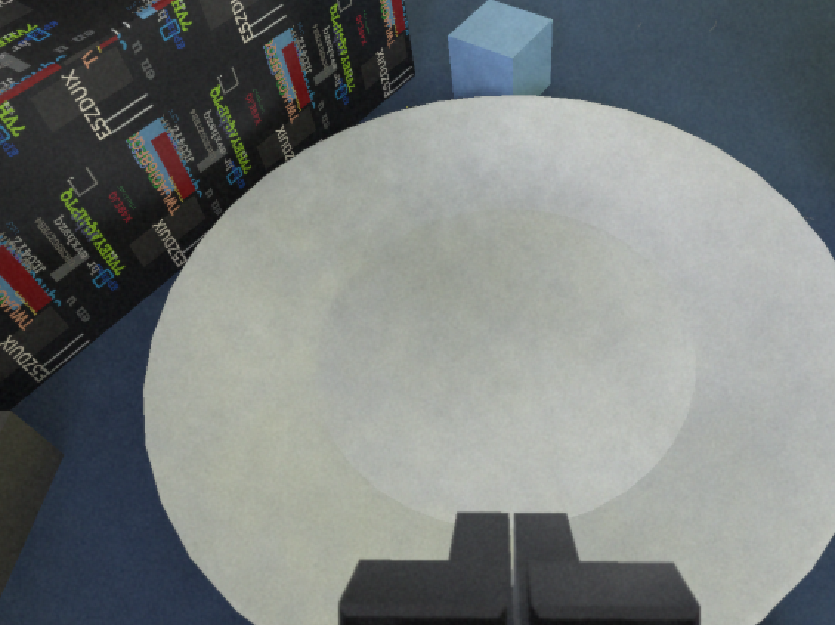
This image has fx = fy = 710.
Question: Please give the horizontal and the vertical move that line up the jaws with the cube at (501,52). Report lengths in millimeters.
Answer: 1 millimetre to the left and 138 millimetres up

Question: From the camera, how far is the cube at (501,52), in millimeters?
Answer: 280 millimetres

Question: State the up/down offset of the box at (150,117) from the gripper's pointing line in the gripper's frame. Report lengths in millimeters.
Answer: 100 millimetres up

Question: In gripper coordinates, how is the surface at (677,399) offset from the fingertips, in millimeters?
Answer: 52 millimetres to the right, 13 millimetres up and 87 millimetres forward

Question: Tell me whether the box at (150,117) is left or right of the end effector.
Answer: Left

